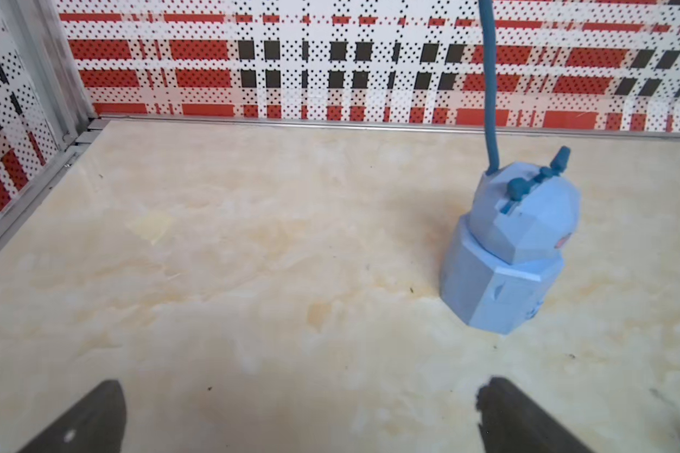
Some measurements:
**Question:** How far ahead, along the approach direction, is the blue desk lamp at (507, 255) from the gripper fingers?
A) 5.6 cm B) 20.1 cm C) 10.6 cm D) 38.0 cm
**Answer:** C

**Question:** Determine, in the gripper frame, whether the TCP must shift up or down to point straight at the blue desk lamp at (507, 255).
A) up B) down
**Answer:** B

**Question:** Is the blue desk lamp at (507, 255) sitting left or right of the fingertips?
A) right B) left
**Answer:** A

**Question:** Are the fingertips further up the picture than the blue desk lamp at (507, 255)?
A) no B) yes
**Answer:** A

